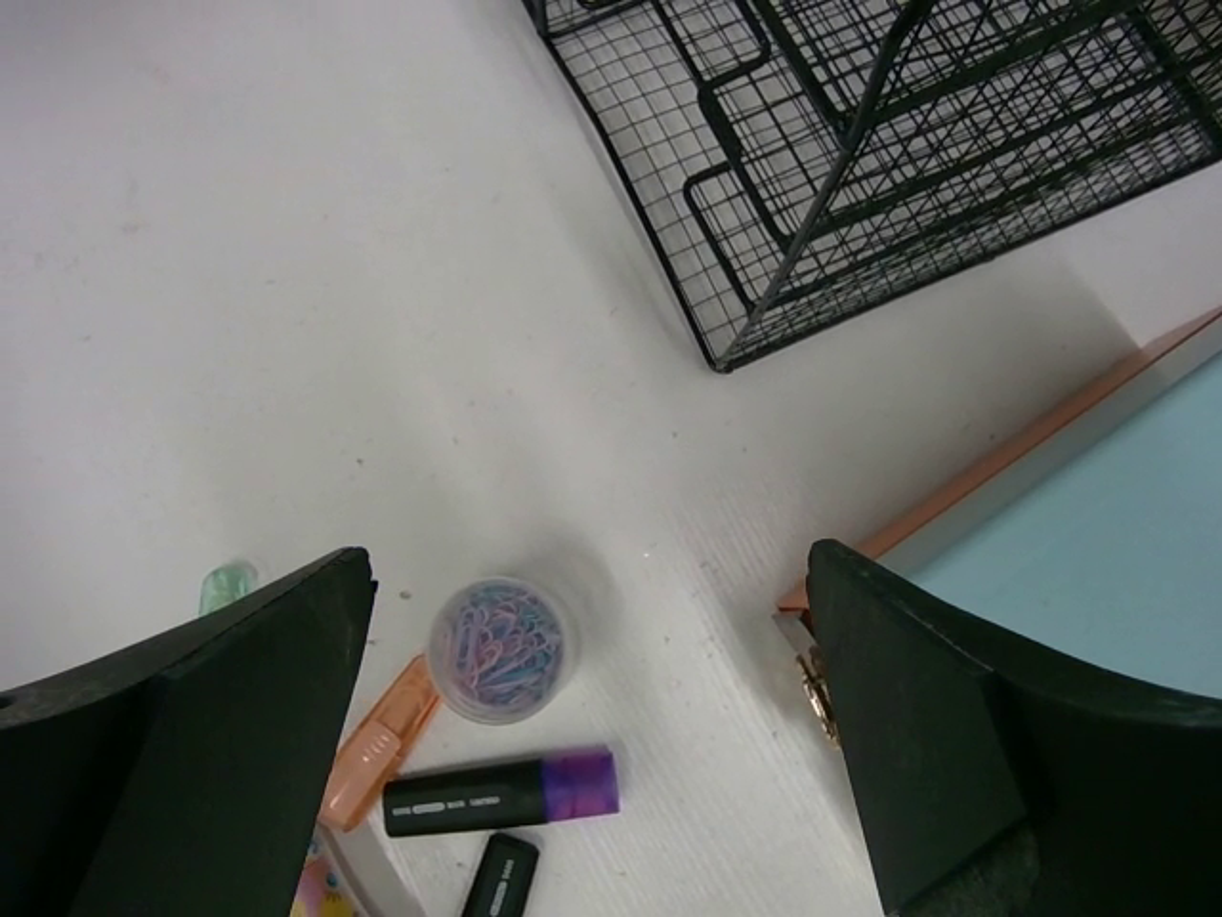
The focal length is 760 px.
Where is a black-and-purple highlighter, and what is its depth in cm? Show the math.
Pixel: (501, 795)
Edges: (382, 811), (618, 777)
Apparent size = sqrt((618 - 382)**2 + (811 - 777)**2) = 238 px
True size ~ 10.6 cm
Depth = focal length * true size / apparent size = 760 * 10.6 / 238 = 33.8 cm
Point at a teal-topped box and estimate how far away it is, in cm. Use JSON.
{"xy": [1089, 518], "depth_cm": 21.4}
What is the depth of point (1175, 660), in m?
0.208
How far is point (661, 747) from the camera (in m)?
0.346
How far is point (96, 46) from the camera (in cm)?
42.2
